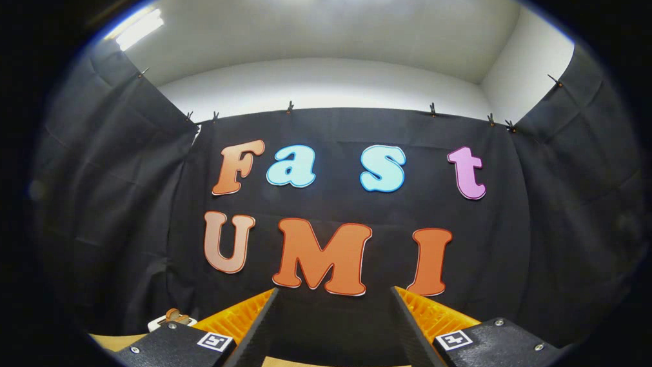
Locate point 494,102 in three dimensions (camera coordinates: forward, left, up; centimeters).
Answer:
(129.9, -147.2, 89.7)

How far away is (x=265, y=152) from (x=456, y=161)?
87.3 centimetres

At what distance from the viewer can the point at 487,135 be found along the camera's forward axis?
2.739 ft

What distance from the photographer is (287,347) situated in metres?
0.585

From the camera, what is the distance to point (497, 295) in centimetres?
53.3

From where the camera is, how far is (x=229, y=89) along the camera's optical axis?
4.905ft

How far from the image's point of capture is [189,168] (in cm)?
101.8

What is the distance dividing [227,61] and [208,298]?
2257 mm

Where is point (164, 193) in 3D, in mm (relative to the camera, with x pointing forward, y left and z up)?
(889, 865, -36)

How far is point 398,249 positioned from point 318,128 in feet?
2.330

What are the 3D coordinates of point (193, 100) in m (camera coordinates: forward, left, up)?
(1.509, 1.214, 0.896)

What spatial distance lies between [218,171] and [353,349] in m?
1.110

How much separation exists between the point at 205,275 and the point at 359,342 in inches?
29.75

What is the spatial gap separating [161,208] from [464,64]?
2.582 meters

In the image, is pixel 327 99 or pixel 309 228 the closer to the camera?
pixel 309 228

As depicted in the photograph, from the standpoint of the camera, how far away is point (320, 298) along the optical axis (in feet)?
2.189

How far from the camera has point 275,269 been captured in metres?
0.737

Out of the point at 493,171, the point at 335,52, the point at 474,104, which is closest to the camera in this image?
the point at 493,171

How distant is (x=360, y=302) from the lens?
63.8cm

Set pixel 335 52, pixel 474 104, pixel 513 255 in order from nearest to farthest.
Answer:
pixel 513 255, pixel 474 104, pixel 335 52

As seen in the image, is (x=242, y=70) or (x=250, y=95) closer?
(x=250, y=95)

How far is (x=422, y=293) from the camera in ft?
2.018
